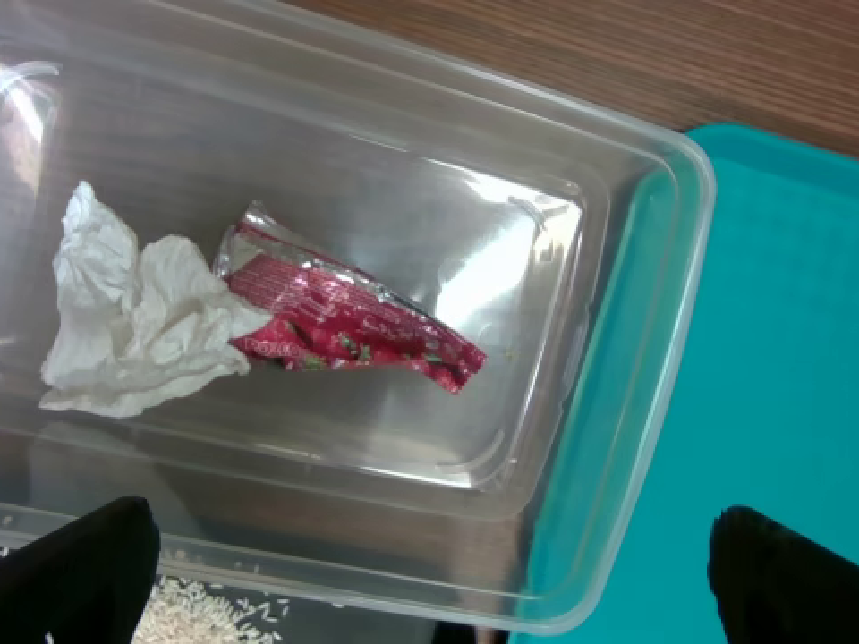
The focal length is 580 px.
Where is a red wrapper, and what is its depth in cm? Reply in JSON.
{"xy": [346, 324], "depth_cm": 25.9}
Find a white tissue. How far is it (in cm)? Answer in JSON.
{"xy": [154, 315], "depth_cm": 23.9}
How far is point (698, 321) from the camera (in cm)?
31.3
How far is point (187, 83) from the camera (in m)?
0.270
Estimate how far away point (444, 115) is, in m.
0.277
